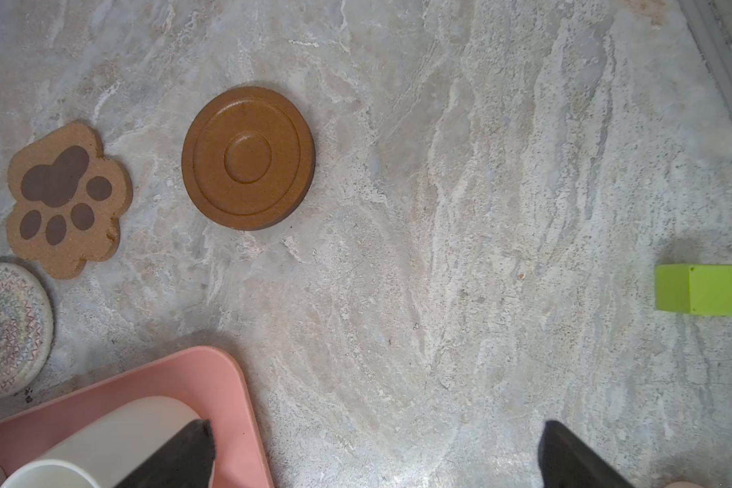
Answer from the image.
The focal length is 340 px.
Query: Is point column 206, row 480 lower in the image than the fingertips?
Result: Yes
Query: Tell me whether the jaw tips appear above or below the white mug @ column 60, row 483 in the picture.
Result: Above
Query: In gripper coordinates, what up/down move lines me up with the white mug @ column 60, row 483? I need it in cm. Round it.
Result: Down: 13 centimetres
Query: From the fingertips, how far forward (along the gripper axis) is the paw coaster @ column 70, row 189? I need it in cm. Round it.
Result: 23 centimetres
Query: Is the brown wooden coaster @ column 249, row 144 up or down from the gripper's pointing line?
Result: Up
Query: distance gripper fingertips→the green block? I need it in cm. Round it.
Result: 24 centimetres
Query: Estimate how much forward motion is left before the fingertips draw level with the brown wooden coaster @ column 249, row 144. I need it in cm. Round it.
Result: 22 centimetres
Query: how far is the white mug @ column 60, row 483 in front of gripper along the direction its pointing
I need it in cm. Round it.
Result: 7 centimetres
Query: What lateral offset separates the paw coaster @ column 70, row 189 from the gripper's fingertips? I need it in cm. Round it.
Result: Left: 25 centimetres
